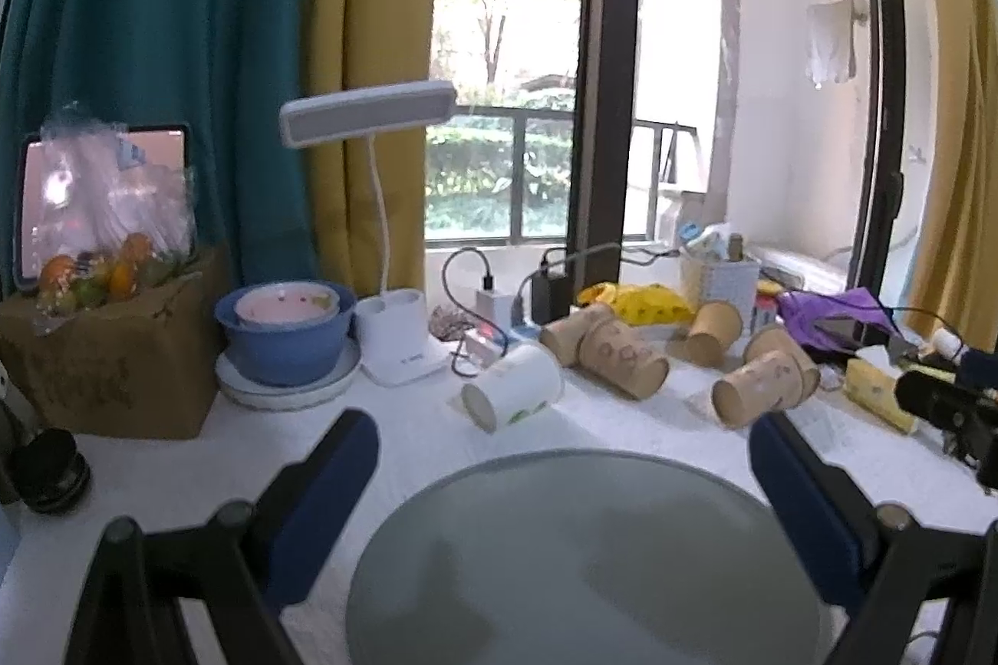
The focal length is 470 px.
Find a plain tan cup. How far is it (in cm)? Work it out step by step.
Location: (612, 350)
Edges: (609, 382), (639, 336)
Apparent span = sqrt((639 - 609)^2 + (382 - 336)^2) = 55 px
Actual span ≈ 6.0 cm
Distance = focal length * actual span / apparent span = 470 * 6.0 / 55 = 51.3 cm
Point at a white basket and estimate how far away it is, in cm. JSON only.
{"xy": [706, 281], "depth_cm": 63.1}
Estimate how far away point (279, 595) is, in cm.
5.6
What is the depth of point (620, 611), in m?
0.234
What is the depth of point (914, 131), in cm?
101.7
